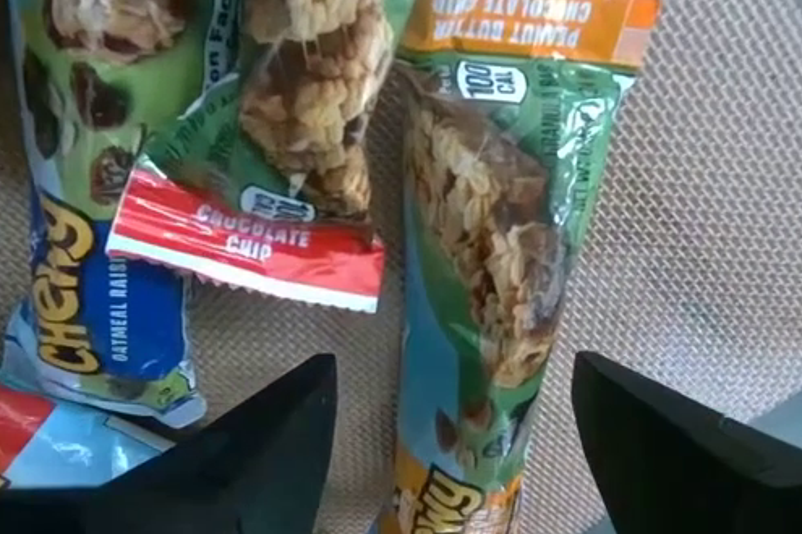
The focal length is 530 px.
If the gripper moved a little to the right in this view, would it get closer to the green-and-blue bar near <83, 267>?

no

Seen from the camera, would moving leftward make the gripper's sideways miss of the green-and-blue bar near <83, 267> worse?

no

